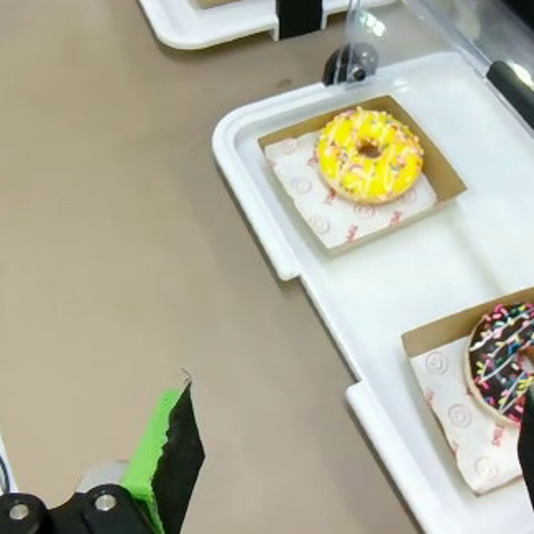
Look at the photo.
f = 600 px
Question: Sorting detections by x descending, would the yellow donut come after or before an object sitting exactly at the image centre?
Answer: before

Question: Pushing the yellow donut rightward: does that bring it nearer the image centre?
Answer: no

